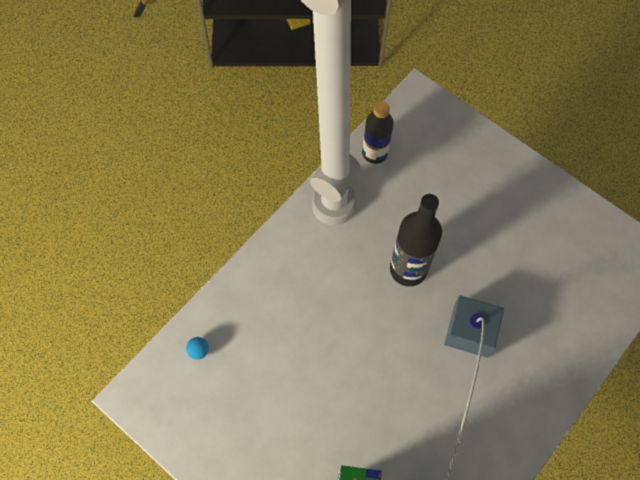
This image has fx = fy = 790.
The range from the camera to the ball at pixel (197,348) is 4.8 ft.
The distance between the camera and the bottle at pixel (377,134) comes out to 5.1 ft.
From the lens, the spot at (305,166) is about 7.9 ft away.
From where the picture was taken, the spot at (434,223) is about 4.5 ft away.
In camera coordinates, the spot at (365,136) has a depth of 5.3 ft.
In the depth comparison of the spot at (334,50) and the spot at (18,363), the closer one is the spot at (334,50).
